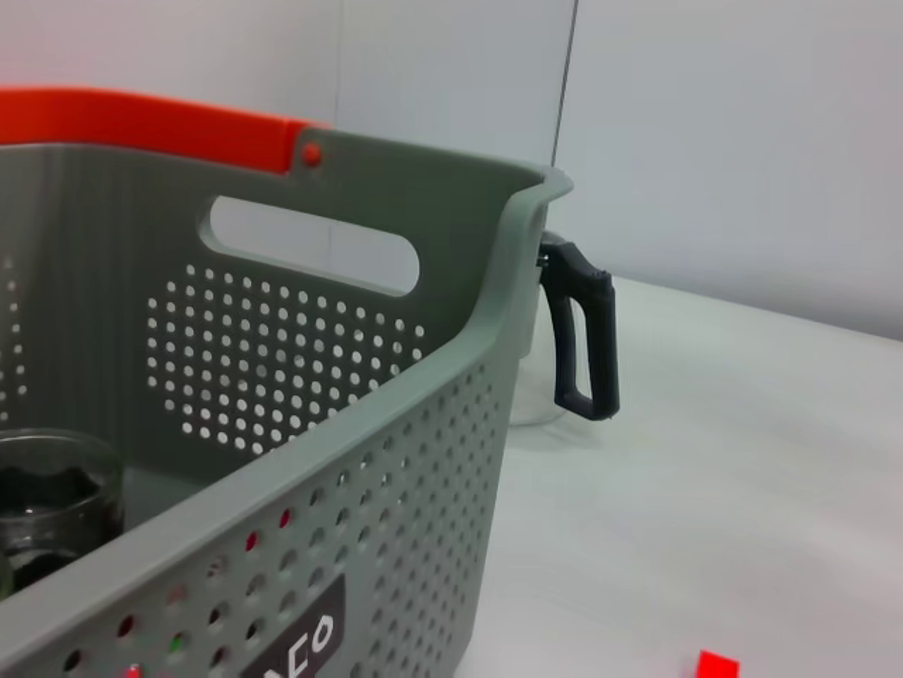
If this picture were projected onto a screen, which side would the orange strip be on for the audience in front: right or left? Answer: left
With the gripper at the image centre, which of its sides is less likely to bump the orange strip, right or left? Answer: right
